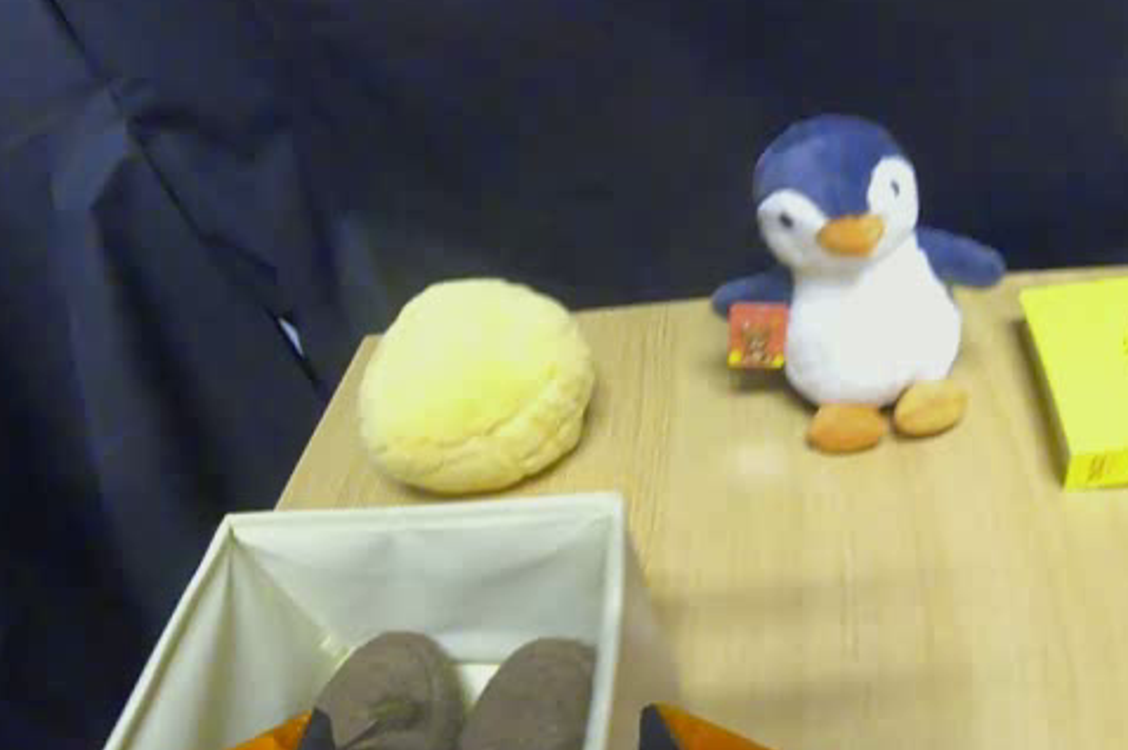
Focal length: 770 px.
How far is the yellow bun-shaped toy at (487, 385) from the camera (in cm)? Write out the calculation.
True size ≈ 15.1 cm
Edges: (359, 385), (593, 385)
Size in pixels = 593 − 359 = 234 px
Depth = focal length × true size ÷ size in pixels = 770 × 15.1 ÷ 234 = 49.7 cm
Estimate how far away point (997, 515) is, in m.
0.38
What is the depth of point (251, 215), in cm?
85.6
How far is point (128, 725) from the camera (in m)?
0.26
